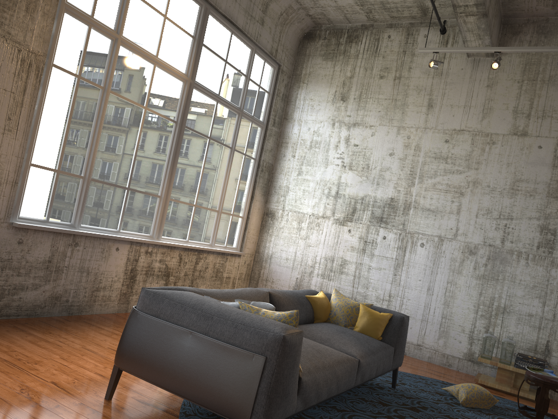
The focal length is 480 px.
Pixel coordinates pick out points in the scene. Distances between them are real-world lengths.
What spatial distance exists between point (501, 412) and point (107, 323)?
4453mm

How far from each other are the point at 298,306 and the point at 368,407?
1.13 m

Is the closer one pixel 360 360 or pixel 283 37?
pixel 360 360

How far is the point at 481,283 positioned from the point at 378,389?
2.80 meters

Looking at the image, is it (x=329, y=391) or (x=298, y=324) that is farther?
(x=298, y=324)

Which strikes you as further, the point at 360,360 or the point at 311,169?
the point at 311,169

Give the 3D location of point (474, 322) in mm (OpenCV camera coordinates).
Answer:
(2819, 1395, 6950)

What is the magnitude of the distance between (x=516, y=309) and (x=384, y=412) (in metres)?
3.35

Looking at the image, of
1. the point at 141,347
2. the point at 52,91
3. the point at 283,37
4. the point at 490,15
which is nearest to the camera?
the point at 141,347

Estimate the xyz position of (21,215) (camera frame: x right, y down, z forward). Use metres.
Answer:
(-2.61, -0.10, 4.89)

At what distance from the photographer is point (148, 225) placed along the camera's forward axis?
6.46 metres

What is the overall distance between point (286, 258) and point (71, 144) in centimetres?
428

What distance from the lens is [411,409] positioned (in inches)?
182

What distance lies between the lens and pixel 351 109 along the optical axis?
8.25 meters

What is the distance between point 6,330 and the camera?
447 cm

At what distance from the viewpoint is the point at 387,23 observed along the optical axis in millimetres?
8127

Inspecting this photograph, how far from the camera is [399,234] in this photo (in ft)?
25.0

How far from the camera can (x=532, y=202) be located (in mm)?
6787

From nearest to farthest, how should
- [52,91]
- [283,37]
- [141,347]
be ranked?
[141,347] → [52,91] → [283,37]

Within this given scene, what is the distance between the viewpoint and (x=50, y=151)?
5044 mm

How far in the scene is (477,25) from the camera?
6.43 meters

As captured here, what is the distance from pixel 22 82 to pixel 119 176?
158cm

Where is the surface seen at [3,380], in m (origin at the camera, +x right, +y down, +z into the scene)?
(-1.91, 1.08, 3.35)
